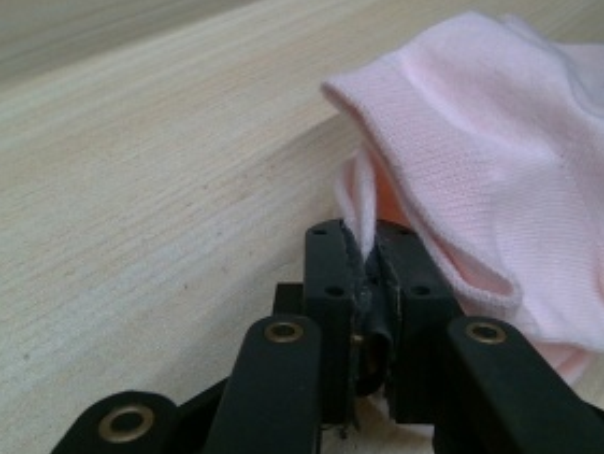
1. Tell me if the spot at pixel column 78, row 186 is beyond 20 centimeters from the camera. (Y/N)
N
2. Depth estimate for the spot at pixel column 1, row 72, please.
13.3 centimeters
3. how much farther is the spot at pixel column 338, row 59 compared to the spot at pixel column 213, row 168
3.6 centimeters
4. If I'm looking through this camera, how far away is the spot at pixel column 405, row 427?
9.8 centimeters
